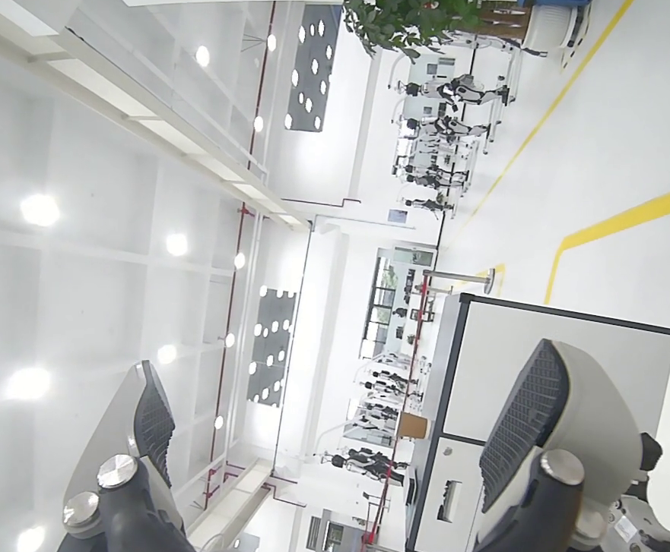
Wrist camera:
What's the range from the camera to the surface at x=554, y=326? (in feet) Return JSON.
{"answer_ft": 2.8}
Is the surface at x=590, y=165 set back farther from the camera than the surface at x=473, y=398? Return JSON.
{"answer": true}
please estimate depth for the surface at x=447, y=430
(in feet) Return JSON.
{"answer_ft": 2.9}
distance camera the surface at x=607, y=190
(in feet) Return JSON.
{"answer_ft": 6.9}
